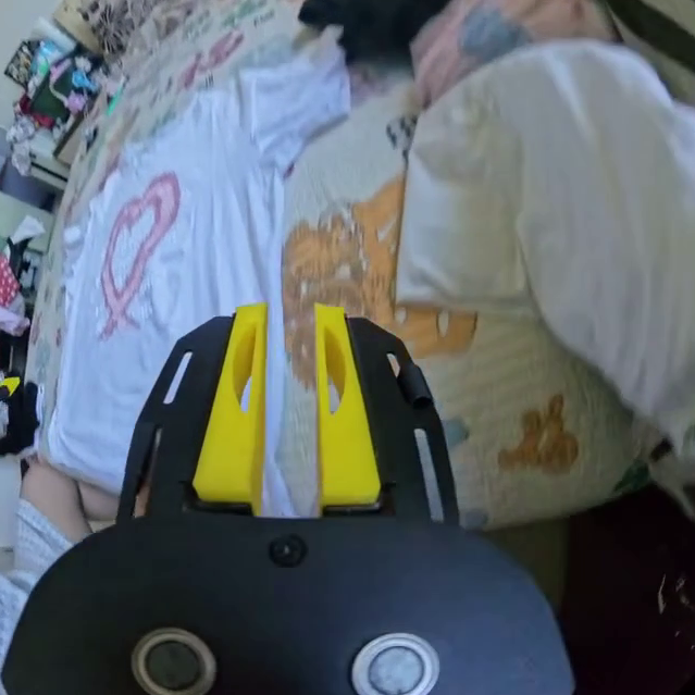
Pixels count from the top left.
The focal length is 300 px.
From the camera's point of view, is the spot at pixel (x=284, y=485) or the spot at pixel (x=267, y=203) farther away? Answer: the spot at pixel (x=267, y=203)
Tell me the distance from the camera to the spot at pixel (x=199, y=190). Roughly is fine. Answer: 0.40 m
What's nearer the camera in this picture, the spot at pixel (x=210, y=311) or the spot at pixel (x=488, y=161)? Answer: the spot at pixel (x=488, y=161)
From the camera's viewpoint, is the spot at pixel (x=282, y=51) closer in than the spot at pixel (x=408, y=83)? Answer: no
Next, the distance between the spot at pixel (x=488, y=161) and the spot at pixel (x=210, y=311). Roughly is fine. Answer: 0.35 m
